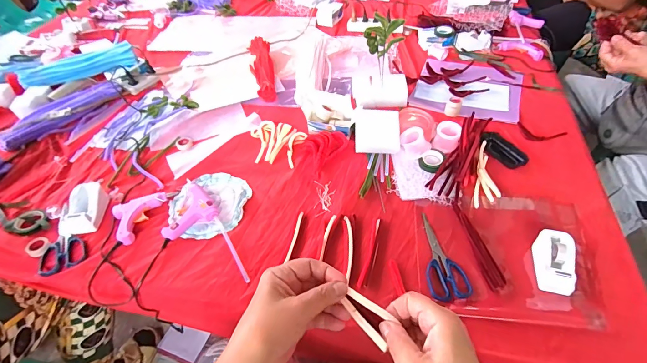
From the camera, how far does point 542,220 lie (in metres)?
0.674

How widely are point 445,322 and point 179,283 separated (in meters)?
0.482

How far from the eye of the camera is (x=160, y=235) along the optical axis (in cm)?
66.4

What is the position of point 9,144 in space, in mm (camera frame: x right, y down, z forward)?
(-755, -88, 865)

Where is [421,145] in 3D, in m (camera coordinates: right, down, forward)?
(0.218, -0.079, 0.757)

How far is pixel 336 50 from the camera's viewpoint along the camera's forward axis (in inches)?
44.87

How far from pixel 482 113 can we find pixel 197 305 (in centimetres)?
77.2

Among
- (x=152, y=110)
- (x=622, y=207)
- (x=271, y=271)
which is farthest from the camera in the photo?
(x=152, y=110)

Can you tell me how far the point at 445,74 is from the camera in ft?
3.342

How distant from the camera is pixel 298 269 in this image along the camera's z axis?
1.177ft

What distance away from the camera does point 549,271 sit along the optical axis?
1.864 ft

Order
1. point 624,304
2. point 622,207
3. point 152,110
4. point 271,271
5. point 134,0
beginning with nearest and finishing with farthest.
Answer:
point 271,271 → point 624,304 → point 622,207 → point 152,110 → point 134,0

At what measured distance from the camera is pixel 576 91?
3.280 feet

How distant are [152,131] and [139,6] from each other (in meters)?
0.885

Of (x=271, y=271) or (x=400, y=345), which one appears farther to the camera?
(x=271, y=271)

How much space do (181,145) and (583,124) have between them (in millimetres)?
1107

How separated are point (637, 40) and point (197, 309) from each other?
1041mm

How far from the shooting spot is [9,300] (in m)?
0.645

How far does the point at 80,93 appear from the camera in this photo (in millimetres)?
990

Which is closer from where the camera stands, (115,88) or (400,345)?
(400,345)

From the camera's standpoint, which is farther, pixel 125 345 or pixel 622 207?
pixel 125 345

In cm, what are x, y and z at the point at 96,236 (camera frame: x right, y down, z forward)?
(-44.4, 10.9, 69.7)

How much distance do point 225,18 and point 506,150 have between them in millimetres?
1123
